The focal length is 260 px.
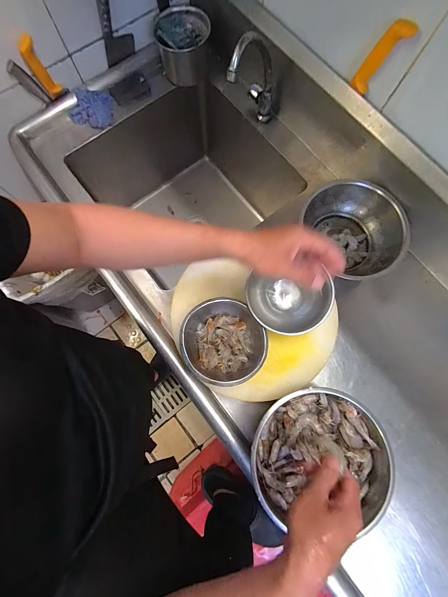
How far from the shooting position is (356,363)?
0.631 m

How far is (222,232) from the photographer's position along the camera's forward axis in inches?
14.19

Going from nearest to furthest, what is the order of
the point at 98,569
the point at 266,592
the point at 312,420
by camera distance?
1. the point at 266,592
2. the point at 98,569
3. the point at 312,420

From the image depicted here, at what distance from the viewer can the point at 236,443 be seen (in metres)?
0.566

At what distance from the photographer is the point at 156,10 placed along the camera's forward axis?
70.0cm

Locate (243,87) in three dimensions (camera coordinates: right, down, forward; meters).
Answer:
(0.055, -0.602, 0.755)

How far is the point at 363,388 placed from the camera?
619 millimetres

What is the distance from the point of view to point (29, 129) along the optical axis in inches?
28.59

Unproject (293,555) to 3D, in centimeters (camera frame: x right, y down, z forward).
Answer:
(7.6, 28.4, 28.6)

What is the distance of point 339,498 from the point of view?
328mm

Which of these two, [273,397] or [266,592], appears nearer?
[266,592]

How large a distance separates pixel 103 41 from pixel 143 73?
115 mm

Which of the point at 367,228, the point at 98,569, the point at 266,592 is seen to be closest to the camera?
the point at 266,592

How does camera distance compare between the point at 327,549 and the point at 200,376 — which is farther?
the point at 200,376

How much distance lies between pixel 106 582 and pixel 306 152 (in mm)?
989

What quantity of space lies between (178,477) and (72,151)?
1335 mm

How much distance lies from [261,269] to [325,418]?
13.81 inches

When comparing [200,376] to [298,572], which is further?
[200,376]

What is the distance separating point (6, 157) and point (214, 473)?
108.3 cm

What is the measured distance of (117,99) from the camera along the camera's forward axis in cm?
76.0

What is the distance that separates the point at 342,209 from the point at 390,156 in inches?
5.55

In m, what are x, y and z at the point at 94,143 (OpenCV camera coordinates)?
(-0.376, -0.448, 0.762)

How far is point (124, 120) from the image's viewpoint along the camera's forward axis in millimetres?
767
